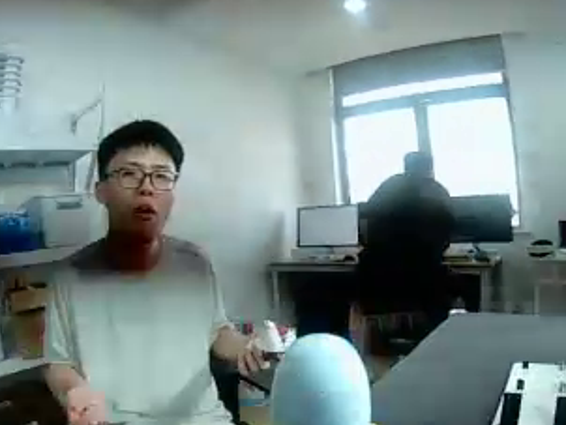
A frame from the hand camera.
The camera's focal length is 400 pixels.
In the depth comparison of the point at <229, 186> and the point at <525, 334>, the closer one is the point at <525, 334>.
In the depth comparison of the point at <282, 178> and the point at <57, 412>, the closer one is the point at <57, 412>.
The nearer to the camera, of the point at <167, 85> and the point at <559, 293>, is the point at <559, 293>.
The distance from the camera to the point at <555, 85> comes out to 2.37 m.
The Euclidean distance from the point at <57, 412> to the point at <525, 334> measures 1.76 m.
A string stretched from the point at <282, 178> to the point at <167, 85> would measure 1.30 m.
The real-world distance between the point at <559, 293> and the point at <229, 186> is approximately 2.40 m.
